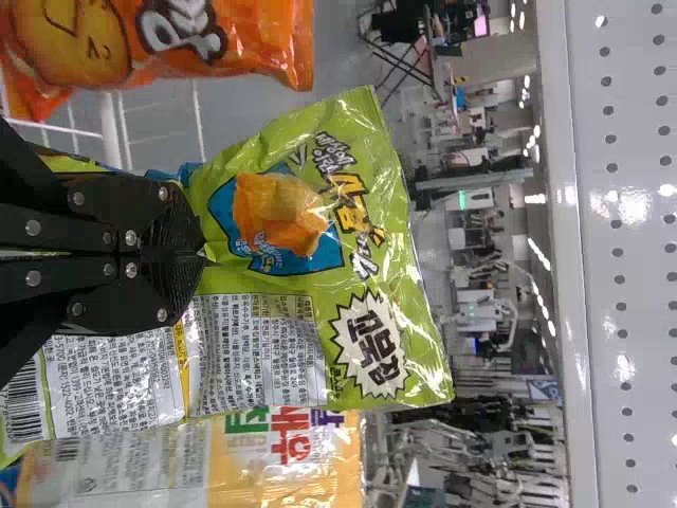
Give a pixel on the Gkobukchip, and its distance along the optical axis in metres.
Answer: (407, 277), 0.204 m
